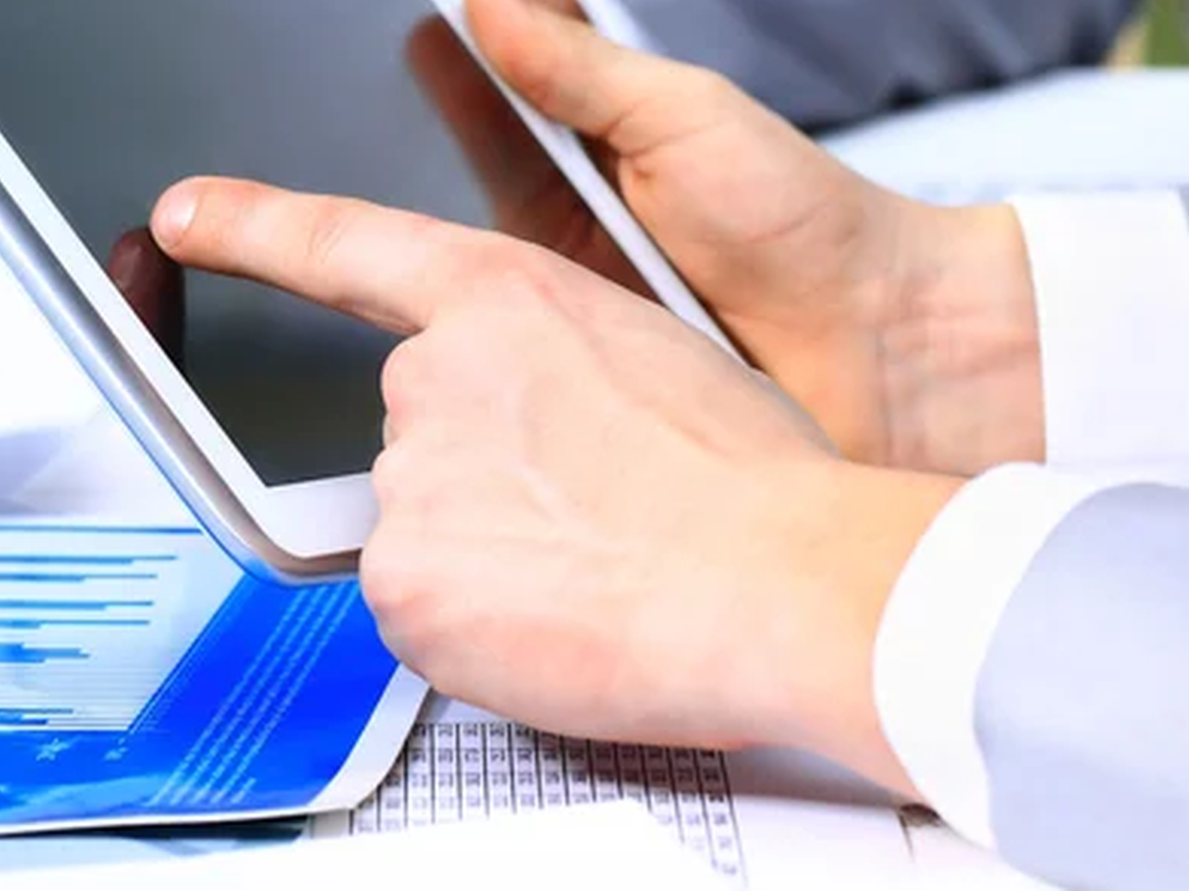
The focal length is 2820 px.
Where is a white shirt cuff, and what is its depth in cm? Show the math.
Position in the image: (962, 630)
Edges: (919, 792), (1005, 469)
Span in the image = √((1005 - 919)² + (792 - 469)²) = 334 px
Physical span ≈ 6.5 cm
Depth = focal length × physical span / span in the image = 2820 × 6.5 / 334 = 54.9 cm
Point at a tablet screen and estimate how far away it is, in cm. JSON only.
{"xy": [263, 123], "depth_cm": 69.4}
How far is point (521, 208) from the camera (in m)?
0.75
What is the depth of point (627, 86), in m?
0.78
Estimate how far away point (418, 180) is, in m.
0.73
